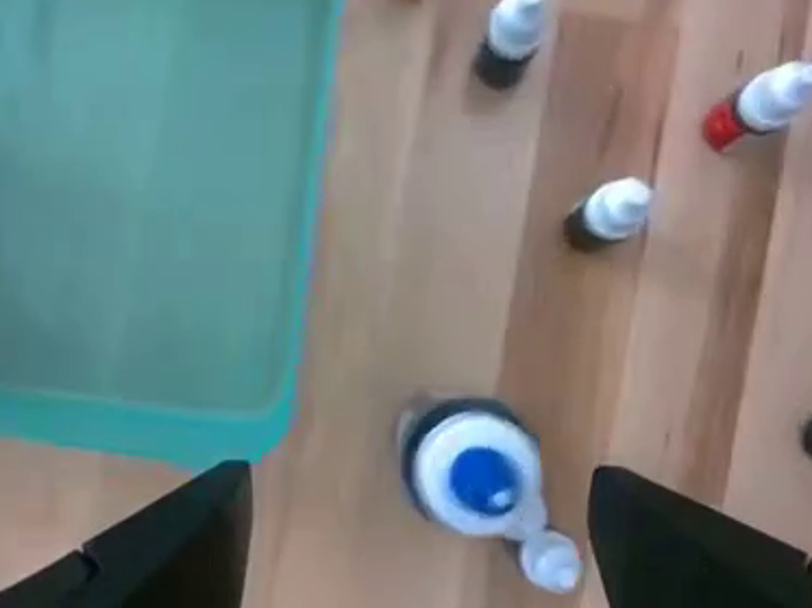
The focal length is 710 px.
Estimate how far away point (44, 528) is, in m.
0.259
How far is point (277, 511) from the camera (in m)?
0.259
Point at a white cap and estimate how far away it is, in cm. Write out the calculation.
Location: (780, 92)
Edge pixels: (762, 73), (799, 110)
Size in the image = √((799 - 762)² + (110 - 73)²) = 52 px
Actual size ≈ 1.6 cm
Depth = focal length × actual size / size in the image = 710 × 1.6 / 52 = 21.8 cm
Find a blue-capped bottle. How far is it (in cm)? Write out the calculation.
Location: (469, 450)
Edge pixels: (432, 518), (541, 476)
Size in the image = √((541 - 432)² + (518 - 476)²) = 117 px
Actual size ≈ 2.6 cm
Depth = focal length × actual size / size in the image = 710 × 2.6 / 117 = 15.8 cm
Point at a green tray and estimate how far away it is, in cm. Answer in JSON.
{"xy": [68, 144], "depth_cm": 25.7}
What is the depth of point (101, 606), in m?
0.063
